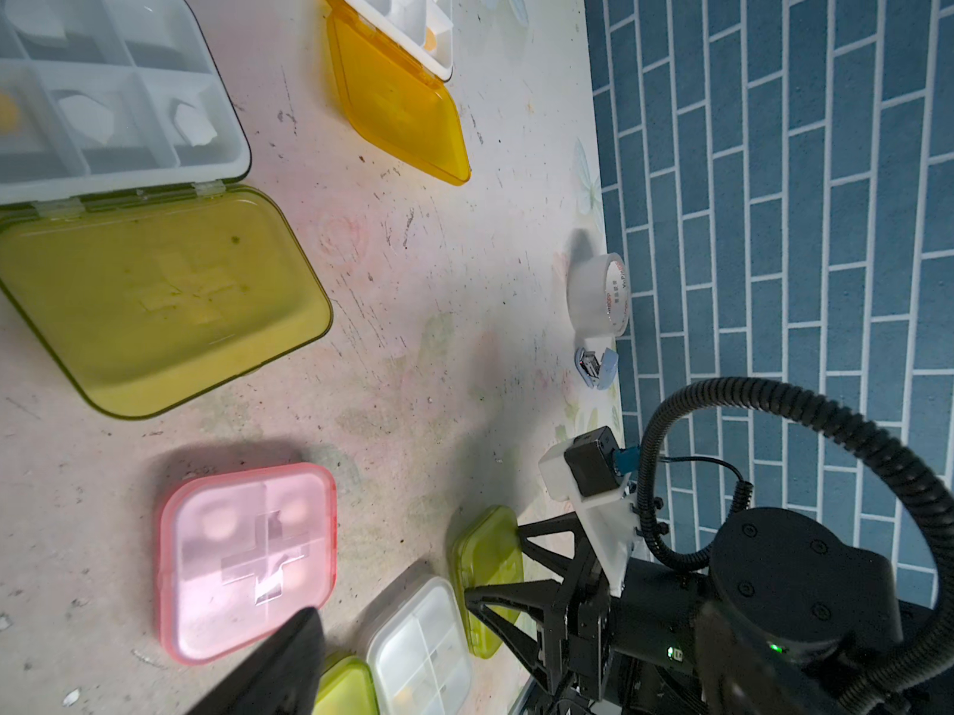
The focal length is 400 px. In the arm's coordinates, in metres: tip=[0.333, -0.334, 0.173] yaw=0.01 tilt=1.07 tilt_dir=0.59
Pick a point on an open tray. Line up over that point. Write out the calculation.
Open tray: pixel (93, 92)
Where the gripper would land: (237, 517)
Offset right in the picture ≈ -0.049 m
Offset up in the picture ≈ 0.145 m
Picture right, in the arm's axes = (cos(yaw), sin(yaw)) = (cos(0.01), sin(0.01)) = (1.000, 0.010)
Picture up, in the arm's axes = (-sin(yaw), cos(yaw)) = (-0.010, 1.000)
Move = offset right · picture right + offset up · picture up = -0.049 · (1.000, 0.010) + 0.145 · (-0.010, 1.000) = (-0.050, 0.145) m
New position = tip + move = (0.333, -0.334) + (-0.050, 0.145) = (0.283, -0.189) m
Length of the move = √((-0.050)² + 0.145²) = 0.153 m
Lined up to begin with (within 0.02 m)? 0.153 ≥ 0.02, so no
